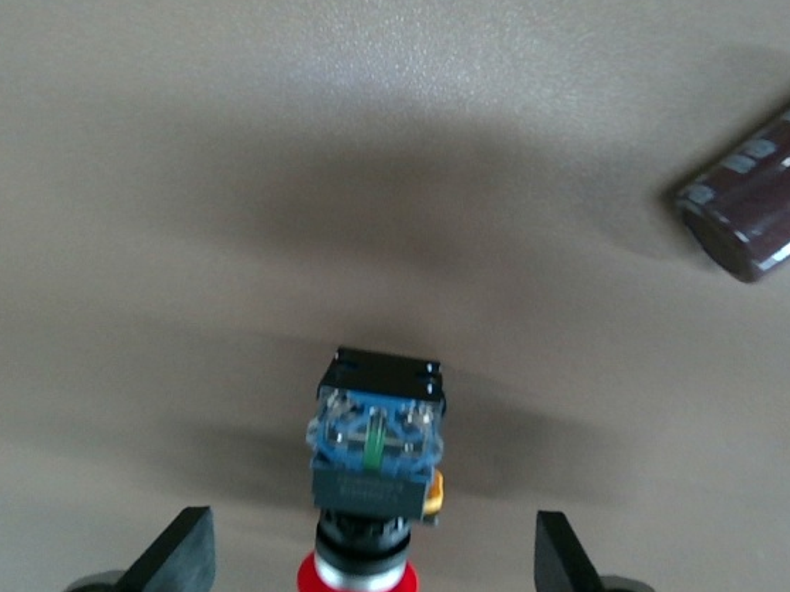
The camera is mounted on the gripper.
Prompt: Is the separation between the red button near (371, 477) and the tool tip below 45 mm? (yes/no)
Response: yes

